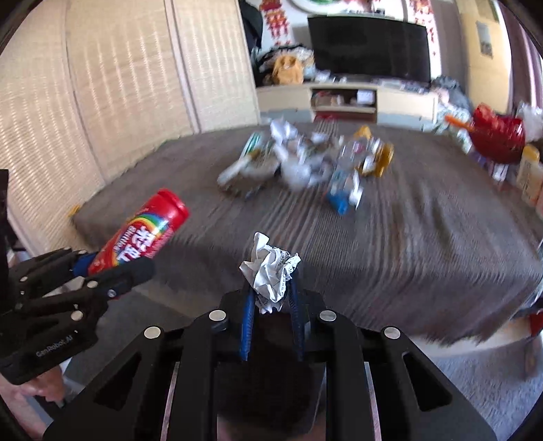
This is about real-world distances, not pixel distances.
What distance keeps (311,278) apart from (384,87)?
1.54 m

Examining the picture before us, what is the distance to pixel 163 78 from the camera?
645 millimetres

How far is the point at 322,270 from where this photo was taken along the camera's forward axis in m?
0.19

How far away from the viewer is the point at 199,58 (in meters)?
0.71

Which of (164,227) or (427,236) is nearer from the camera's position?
(164,227)

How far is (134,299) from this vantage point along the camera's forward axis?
611 millimetres

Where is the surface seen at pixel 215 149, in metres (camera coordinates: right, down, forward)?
(-0.140, -0.178, 0.501)

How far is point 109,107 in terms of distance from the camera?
575 mm

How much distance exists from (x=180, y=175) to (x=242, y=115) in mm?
828

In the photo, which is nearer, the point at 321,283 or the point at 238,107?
the point at 321,283

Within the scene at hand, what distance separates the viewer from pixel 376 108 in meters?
1.26

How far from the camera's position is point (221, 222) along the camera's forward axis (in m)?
0.26

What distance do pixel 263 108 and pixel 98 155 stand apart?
1270 mm

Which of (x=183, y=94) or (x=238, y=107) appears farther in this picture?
(x=238, y=107)

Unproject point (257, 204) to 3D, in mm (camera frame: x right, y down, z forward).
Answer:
(-19, -21, 276)

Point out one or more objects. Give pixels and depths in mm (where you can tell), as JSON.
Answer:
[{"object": "woven screen", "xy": [97, 86]}, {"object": "crumpled white paper ball", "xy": [270, 270], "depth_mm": 100}]

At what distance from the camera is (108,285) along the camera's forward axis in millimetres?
92

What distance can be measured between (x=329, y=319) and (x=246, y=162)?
0.29 m
